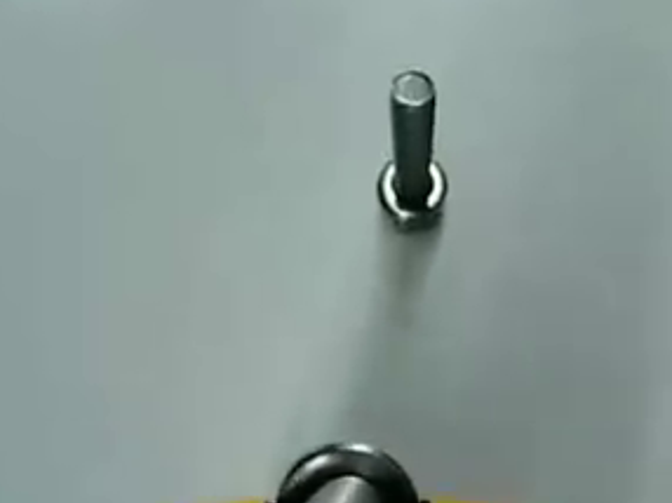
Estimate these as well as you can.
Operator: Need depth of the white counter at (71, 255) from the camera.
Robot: 17.5 centimeters
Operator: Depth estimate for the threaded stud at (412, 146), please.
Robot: 11.2 centimeters
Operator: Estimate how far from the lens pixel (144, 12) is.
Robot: 20.9 centimeters
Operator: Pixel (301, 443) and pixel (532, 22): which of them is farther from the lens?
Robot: pixel (532, 22)
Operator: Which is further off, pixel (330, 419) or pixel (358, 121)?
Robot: pixel (358, 121)
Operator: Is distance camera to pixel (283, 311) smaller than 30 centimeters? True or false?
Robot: true
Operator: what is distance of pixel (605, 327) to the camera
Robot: 14.1 centimeters
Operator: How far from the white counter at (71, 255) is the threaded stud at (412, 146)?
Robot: 13.8 centimeters
